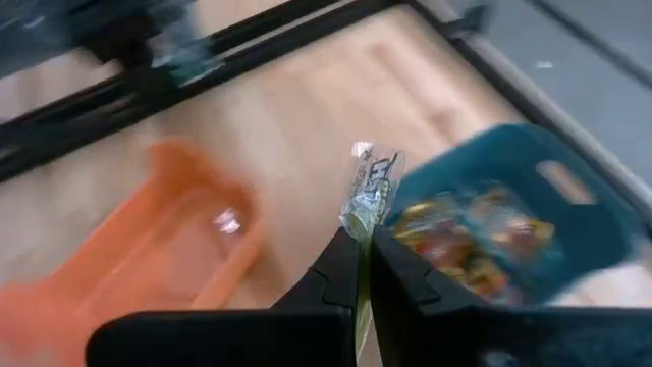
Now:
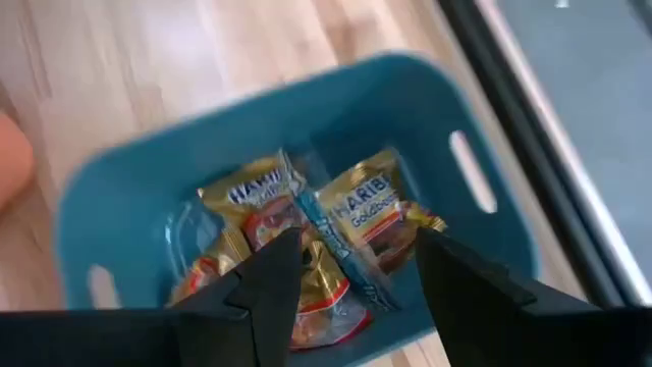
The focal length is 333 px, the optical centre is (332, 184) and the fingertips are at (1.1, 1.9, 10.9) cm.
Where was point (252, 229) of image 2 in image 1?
[428, 249]
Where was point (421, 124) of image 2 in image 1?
[515, 164]
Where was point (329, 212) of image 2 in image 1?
[480, 226]
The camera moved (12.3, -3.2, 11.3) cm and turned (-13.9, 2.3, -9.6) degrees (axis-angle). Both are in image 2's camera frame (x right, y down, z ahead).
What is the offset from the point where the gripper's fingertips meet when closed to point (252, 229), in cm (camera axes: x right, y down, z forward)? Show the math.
In image 1: (428, 249)
Lens distortion: small
With the camera's turn undone = (428, 249) rotated by (13.9, -2.3, 9.6) degrees = (407, 181)
Parallax in x = 407 - 252 = 155 px
Pixels from centre = 407 - 332 = 75 px
Depth = (focal length · move right - pixels from centre · move ahead) / parallax = (333 · 12.3 - 75 · 11.3) / 155 = (4095.9 - 847.5) / 155 = 3248.4 / 155 = 21.0 cm
Right of the camera = (x - centre x) · depth / focal length = (252 - 332) · 21.0 / 333 = -5.0 cm
Down from the camera = (y - centre y) · depth / focal length = (229 - 184) · 21.0 / 333 = 2.8 cm
From the fingertips = (right, down, depth) - fingertips = (-5.0, 2.8, 21.0) - (1.1, 1.9, 10.9) = (-6.1, 0.9, 10.1) cm
Between the fingers? no
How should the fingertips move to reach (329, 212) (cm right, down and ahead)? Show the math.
In image 1: (480, 226)
Lens distortion: small
With the camera's turn undone = (480, 226) rotated by (13.9, -2.3, 9.6) degrees = (461, 168)
Parallax in x = 461 - 329 = 132 px
Pixels from centre = 461 - 332 = 129 px
Depth = (focal length · move right - pixels from centre · move ahead) / parallax = (333 · 12.3 - 129 · 11.3) / 132 = (4095.9 - 1457.7) / 132 = 2638.2 / 132 = 20.0 cm
Right of the camera = (x - centre x) · depth / focal length = (329 - 332) · 20.0 / 333 = -0.2 cm
Down from the camera = (y - centre y) · depth / focal length = (212 - 184) · 20.0 / 333 = 1.7 cm
From the fingertips = (right, down, depth) - fingertips = (-0.2, 1.7, 20.0) - (1.1, 1.9, 10.9) = (-1.3, -0.2, 9.1) cm
Between the fingers? no
